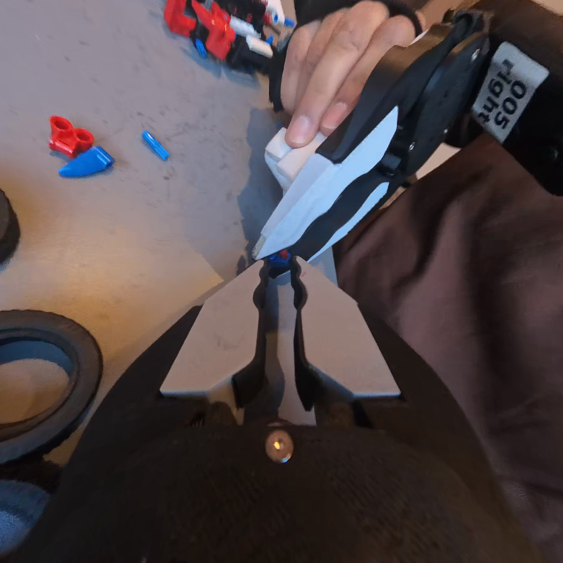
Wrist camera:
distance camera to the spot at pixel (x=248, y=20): 19.5 centimeters
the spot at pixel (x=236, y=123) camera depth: 18.8 centimeters
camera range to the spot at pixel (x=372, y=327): 8.5 centimeters
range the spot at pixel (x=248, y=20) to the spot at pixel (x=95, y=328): 26.0 centimeters
